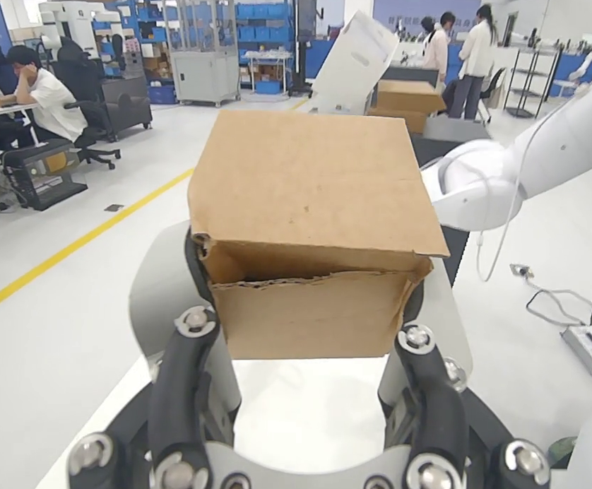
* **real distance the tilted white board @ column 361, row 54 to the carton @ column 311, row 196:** 1.3 m
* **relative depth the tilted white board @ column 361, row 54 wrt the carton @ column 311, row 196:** 1.1 m
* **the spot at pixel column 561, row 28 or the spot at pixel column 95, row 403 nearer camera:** The spot at pixel column 95, row 403
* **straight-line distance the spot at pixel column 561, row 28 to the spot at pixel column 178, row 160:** 7.3 m
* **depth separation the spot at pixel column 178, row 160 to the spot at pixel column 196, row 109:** 2.3 m
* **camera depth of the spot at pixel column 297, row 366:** 0.6 m
